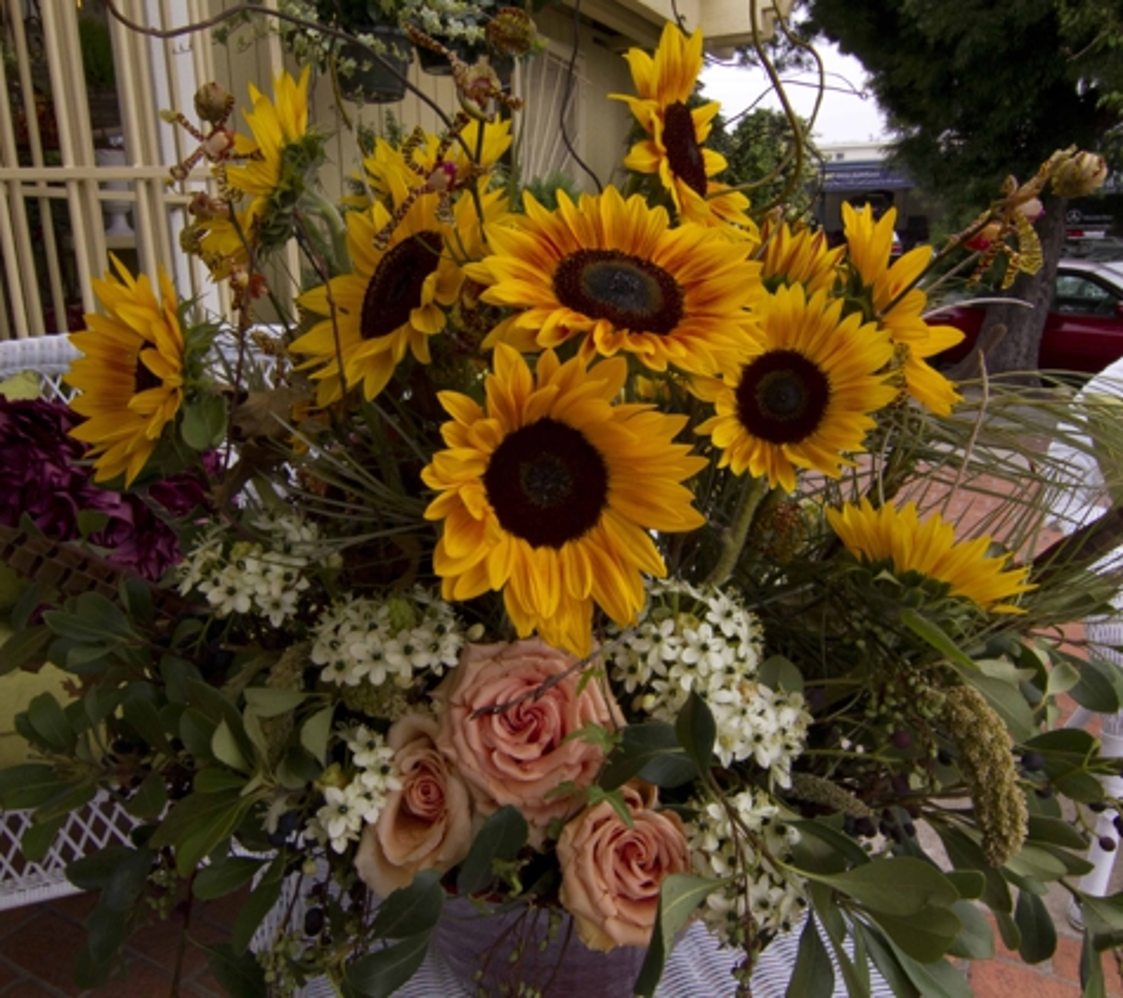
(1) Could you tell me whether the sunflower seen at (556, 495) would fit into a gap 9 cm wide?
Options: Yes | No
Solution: No
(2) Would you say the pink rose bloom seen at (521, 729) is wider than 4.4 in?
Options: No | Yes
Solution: No
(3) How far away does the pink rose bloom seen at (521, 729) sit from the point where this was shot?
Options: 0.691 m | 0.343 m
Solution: 0.691 m
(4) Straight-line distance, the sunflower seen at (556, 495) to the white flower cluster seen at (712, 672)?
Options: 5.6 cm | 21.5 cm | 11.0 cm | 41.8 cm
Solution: 11.0 cm
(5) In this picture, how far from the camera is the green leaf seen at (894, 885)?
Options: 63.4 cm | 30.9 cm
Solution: 63.4 cm
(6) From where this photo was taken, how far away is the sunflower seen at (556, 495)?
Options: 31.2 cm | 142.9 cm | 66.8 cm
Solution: 66.8 cm
